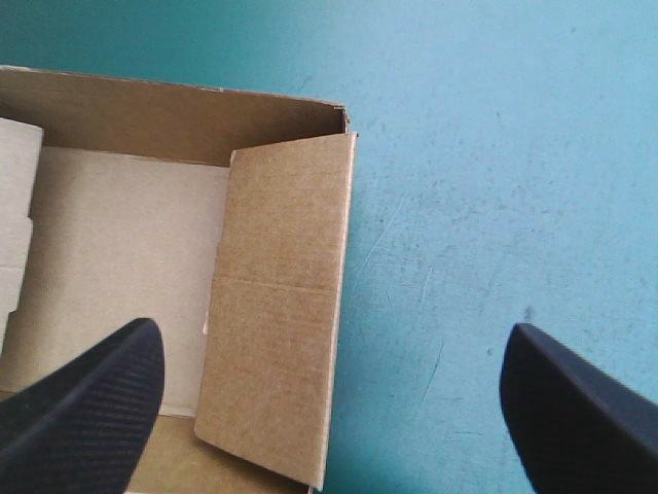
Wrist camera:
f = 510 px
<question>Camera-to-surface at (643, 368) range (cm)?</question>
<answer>34.3 cm</answer>
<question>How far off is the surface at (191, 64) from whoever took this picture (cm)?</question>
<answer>39.4 cm</answer>
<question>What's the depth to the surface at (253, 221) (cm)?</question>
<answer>29.4 cm</answer>
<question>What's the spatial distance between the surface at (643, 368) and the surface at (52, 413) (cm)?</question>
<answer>37.2 cm</answer>
